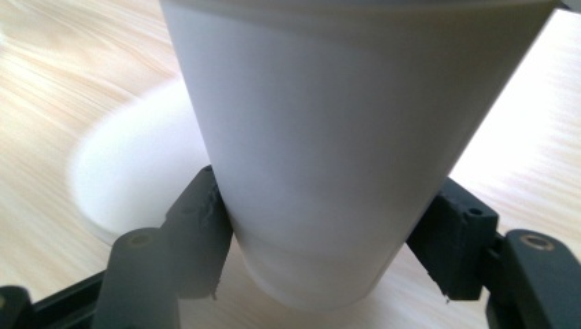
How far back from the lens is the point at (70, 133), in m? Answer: Approximately 0.18 metres
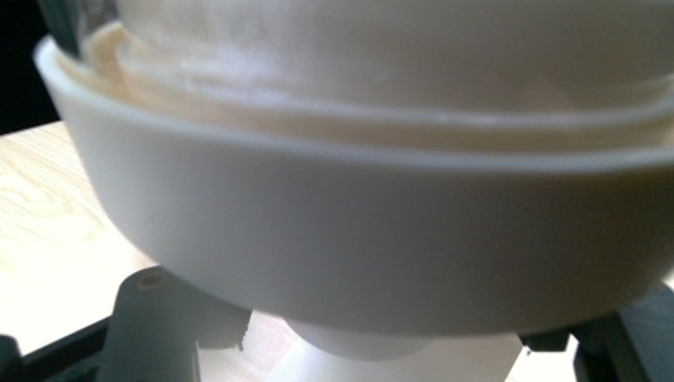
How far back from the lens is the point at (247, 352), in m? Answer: Approximately 0.21 metres
